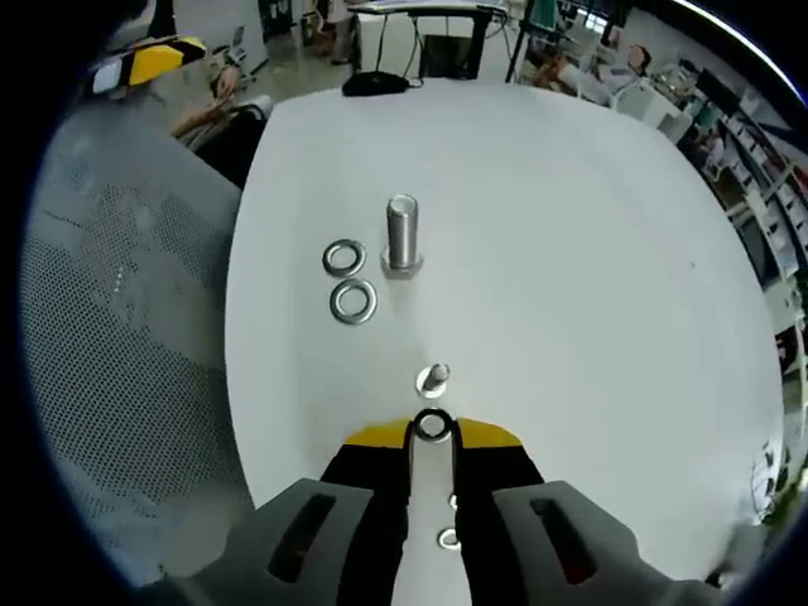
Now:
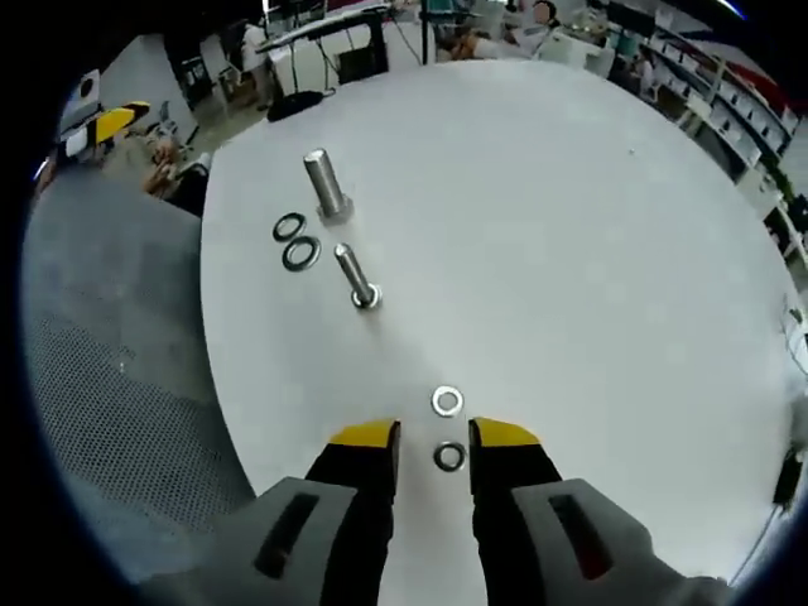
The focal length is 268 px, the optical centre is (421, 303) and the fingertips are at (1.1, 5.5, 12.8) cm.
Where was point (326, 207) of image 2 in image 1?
[394, 258]
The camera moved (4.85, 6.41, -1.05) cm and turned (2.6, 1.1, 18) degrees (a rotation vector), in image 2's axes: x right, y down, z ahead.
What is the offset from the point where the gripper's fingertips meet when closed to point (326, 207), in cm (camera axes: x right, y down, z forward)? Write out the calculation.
Match in image 1: (394, 258)
Lens distortion: too large to triangulate
Estimated depth ≈ 20.8 cm
Right of the camera ≈ -8.2 cm
Down from the camera ≈ -8.2 cm
From the fingertips = (right, down, depth) − fingertips = (-8.2, -8.2, 20.8) − (1.1, 5.5, 12.8) = (-9.3, -13.7, 8.0) cm
Would closing now pinch that exact spot? no
